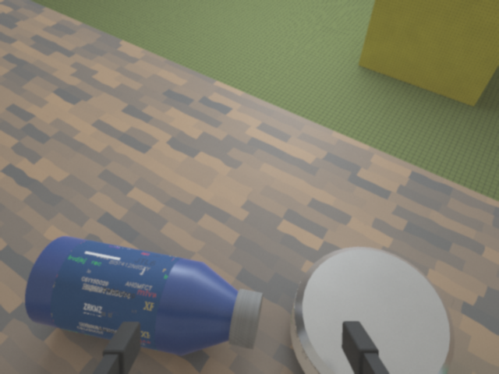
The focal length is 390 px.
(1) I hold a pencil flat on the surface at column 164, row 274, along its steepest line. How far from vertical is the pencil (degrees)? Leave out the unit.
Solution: 77
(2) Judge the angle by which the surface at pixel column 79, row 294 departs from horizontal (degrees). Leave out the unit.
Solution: 30
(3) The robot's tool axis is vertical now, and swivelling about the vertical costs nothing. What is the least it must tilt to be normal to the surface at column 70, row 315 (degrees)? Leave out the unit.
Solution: 57
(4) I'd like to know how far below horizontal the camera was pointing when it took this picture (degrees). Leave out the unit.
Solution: 53
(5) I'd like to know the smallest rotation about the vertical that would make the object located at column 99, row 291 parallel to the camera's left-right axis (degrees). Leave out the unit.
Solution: 12
